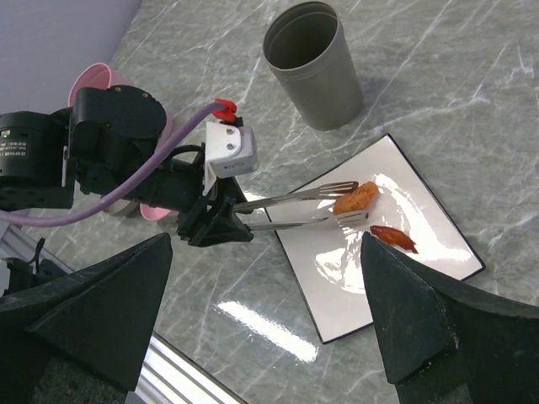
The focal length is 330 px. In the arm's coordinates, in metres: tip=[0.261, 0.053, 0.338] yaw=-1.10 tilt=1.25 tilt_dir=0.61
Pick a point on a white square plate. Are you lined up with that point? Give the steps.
White square plate: at (322, 252)
Where the gripper would land if lowered vertically: (376, 292)
Error right in the picture: about -0.064 m
Error up in the picture: about 0.054 m
Picture right, in the arm's axes = (cos(yaw), sin(yaw)) = (cos(-1.10), sin(-1.10)) = (0.454, -0.891)
Picture up, in the arm's axes = (-sin(yaw), cos(yaw)) = (0.891, 0.454)
Move = error right * picture right + error up * picture up = -0.064 * (0.454, -0.891) + 0.054 * (0.891, 0.454) = (0.019, 0.082) m
Target = tip + move = (0.261, 0.053) + (0.019, 0.082) = (0.280, 0.135) m
Distance to move = sqrt(0.019^2 + 0.082^2) = 0.084 m
Lined up (within 0.02 m)? 0.084 >= 0.02, so no
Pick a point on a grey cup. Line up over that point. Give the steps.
Grey cup: at (306, 48)
Where the gripper would land if lowered vertically: (376, 292)
Error right in the picture: about -0.053 m
Error up in the picture: about 0.342 m
Picture right, in the arm's axes = (cos(yaw), sin(yaw)) = (cos(-1.10), sin(-1.10)) = (0.454, -0.891)
Picture up, in the arm's axes = (-sin(yaw), cos(yaw)) = (0.891, 0.454)
Move = error right * picture right + error up * picture up = -0.053 * (0.454, -0.891) + 0.342 * (0.891, 0.454) = (0.281, 0.202) m
Target = tip + move = (0.261, 0.053) + (0.281, 0.202) = (0.542, 0.255) m
Distance to move = sqrt(0.281^2 + 0.202^2) = 0.346 m
Lined up to begin with (within 0.02 m)? 0.346 >= 0.02, so no
